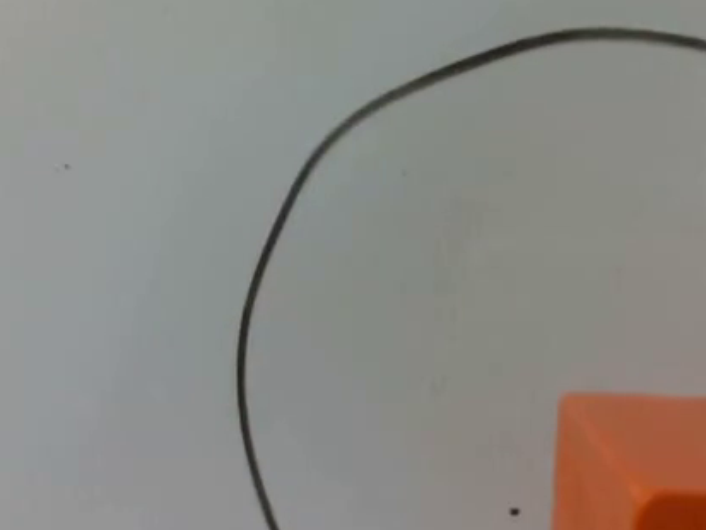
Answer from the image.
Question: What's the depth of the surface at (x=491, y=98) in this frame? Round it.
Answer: 17 cm

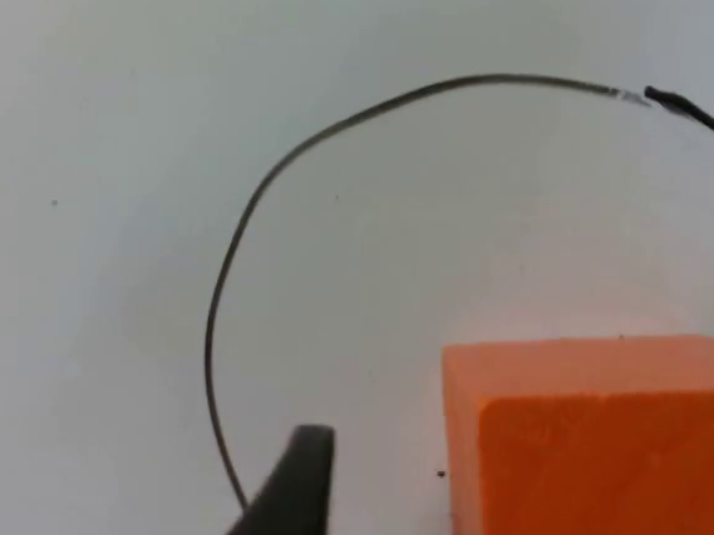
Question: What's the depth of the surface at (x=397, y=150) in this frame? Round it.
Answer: 15 cm

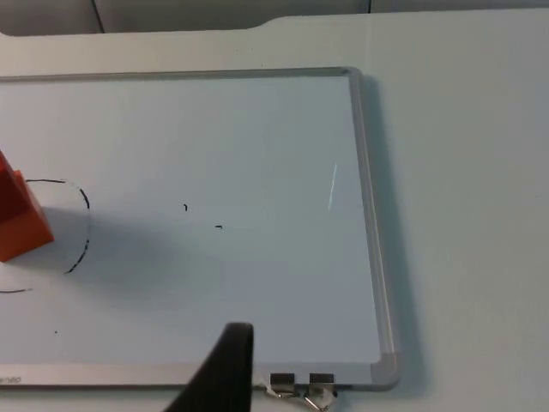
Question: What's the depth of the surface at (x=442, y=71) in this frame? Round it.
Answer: 62 cm

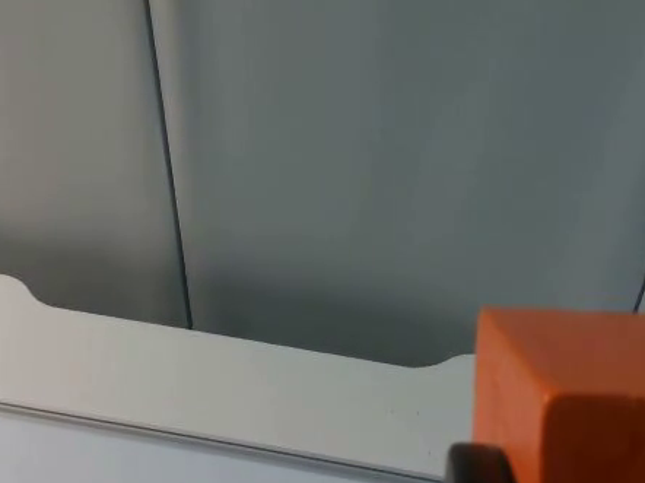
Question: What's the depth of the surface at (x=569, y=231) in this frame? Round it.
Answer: 69 cm

